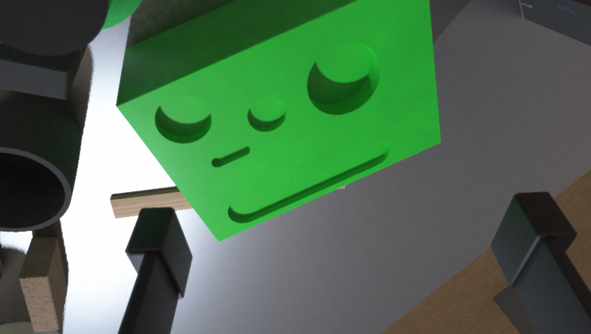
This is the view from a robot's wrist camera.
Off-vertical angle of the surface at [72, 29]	90 degrees
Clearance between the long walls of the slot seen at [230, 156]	7 mm
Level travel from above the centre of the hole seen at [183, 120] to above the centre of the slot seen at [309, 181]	86 mm
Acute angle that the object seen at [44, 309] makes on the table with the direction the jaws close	74 degrees
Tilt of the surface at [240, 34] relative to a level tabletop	90 degrees
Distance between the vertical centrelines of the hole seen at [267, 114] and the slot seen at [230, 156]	31 mm
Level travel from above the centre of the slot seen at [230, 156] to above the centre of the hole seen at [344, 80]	74 mm
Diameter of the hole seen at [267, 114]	21 mm
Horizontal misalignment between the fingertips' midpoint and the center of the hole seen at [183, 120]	46 mm
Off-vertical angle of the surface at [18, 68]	90 degrees
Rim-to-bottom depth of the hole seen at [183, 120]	7 mm
